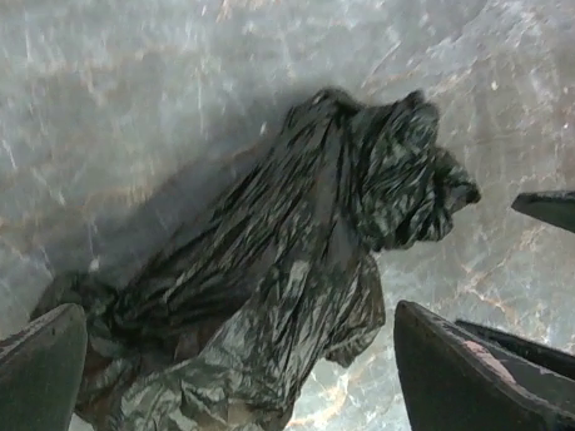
[request] Depth ordering question: the point at (268,296) in front of the point at (278,82) relative to the camera? Answer yes or no.
[reply] Yes.
[request] The point at (217,353): more than 10 inches from the lens or not? Answer yes or no.
[reply] No.
[request] Find the depth of the point at (439,168).
[reply] 10.7 inches.
[request] Do you think the point at (383,29) or the point at (420,100) is closer to the camera?
[reply] The point at (420,100).
